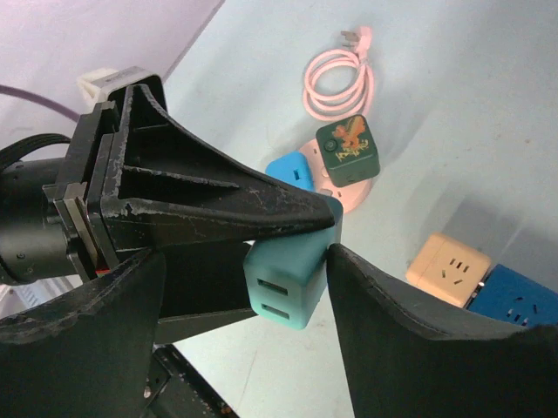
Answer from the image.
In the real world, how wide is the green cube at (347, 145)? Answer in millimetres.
56 mm

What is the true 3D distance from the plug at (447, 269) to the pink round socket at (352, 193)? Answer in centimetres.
13.5 cm

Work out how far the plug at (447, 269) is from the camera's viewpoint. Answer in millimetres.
352 mm

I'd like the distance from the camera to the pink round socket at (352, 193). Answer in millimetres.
444 mm

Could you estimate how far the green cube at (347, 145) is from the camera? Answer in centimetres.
40.2 cm

